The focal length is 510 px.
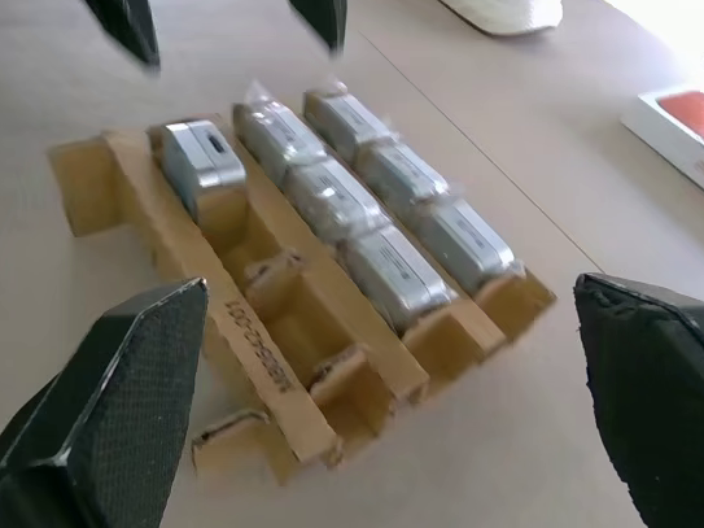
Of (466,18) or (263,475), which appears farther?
(466,18)

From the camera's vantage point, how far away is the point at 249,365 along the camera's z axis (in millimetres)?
183

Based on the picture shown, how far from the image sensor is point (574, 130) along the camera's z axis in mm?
405

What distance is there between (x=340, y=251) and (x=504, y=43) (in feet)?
1.140

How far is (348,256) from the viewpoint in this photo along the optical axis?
0.222 metres

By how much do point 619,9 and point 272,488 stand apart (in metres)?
0.659

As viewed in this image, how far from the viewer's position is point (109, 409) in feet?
0.204

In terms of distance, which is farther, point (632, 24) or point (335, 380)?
point (632, 24)

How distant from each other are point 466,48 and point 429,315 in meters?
0.329

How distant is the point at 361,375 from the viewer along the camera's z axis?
20.1 cm

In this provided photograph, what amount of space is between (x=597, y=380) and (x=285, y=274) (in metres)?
0.141

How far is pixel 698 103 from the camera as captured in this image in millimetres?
416

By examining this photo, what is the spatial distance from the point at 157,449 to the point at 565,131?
0.403 metres

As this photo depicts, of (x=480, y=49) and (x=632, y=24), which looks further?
(x=632, y=24)

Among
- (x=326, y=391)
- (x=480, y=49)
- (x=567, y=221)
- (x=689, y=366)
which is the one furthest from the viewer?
(x=480, y=49)

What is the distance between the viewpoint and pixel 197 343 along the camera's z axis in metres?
0.097

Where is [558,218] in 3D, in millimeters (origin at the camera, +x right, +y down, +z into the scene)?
(133, -29, 333)

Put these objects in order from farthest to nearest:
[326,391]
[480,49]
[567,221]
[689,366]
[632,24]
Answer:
[632,24], [480,49], [567,221], [326,391], [689,366]

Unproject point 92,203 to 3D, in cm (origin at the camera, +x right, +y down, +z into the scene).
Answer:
(-12.1, -2.9, 23.7)

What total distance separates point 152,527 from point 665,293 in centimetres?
8.4

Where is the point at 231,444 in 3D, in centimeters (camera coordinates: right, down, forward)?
(-4.2, 6.3, 18.0)

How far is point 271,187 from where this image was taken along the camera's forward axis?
250 millimetres

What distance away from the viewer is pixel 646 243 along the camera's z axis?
0.338 metres
